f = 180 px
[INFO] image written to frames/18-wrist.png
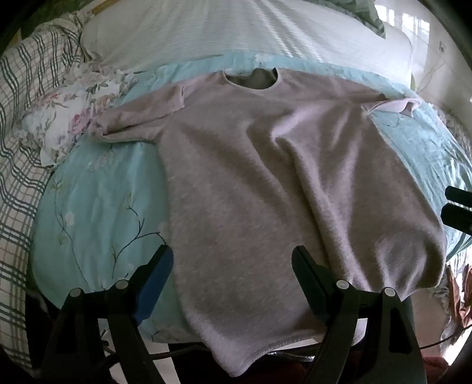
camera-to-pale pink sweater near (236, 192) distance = 0.234 meters
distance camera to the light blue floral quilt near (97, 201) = 0.252 meters
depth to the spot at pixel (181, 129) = 0.320 meters
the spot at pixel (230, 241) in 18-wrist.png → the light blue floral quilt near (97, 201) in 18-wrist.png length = 0.238 meters
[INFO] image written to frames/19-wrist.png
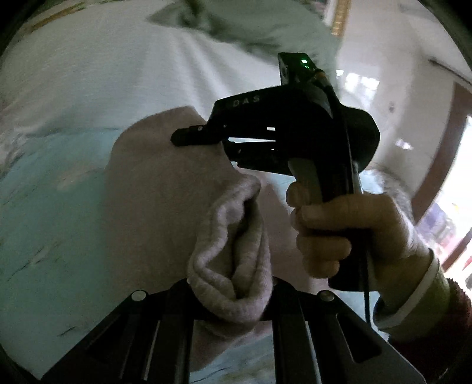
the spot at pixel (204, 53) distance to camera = 0.332 meters
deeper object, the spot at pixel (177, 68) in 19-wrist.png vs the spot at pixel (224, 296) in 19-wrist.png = the spot at pixel (177, 68) in 19-wrist.png
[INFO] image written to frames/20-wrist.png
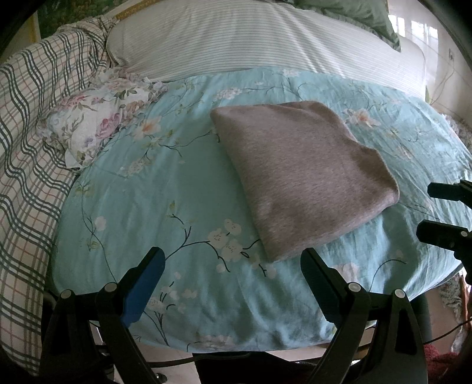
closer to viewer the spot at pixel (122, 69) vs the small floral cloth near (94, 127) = the small floral cloth near (94, 127)
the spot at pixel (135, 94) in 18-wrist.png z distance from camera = 0.429 meters
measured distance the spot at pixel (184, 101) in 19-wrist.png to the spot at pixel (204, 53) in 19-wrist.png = 0.135 meters
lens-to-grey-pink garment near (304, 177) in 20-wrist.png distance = 0.221 meters
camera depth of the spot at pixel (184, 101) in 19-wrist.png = 0.394 meters
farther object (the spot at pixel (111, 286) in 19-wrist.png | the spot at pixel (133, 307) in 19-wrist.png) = the spot at pixel (111, 286) in 19-wrist.png
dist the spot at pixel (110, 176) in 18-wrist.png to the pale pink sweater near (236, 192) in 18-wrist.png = 0.235 meters
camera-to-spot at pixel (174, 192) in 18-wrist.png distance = 0.245 meters
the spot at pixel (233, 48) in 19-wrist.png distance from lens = 0.361 meters
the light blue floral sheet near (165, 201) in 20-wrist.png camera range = 0.275 meters
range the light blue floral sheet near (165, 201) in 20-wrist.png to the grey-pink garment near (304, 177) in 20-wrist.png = 0.207 meters
